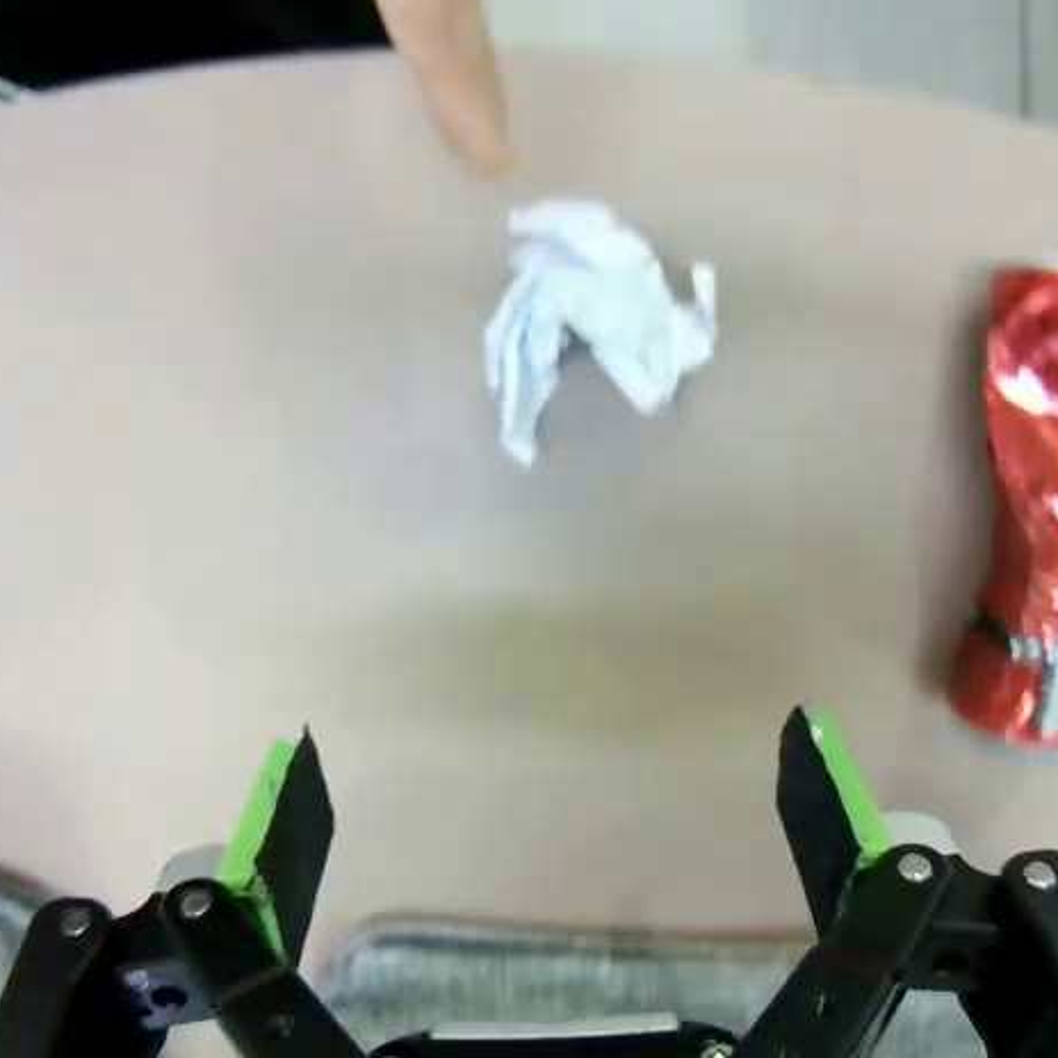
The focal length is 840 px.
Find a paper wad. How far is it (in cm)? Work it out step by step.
Pixel: (596, 318)
Edges: (485, 335), (717, 325)
Apparent size = sqrt((717 - 485)**2 + (335 - 325)**2) = 232 px
True size ~ 6.1 cm
Depth = focal length * true size / apparent size = 840 * 6.1 / 232 = 22.1 cm
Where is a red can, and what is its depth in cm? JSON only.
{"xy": [1050, 498], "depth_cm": 17.6}
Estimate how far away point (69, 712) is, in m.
0.24
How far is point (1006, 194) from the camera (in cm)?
20.2
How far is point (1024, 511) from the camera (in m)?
0.18
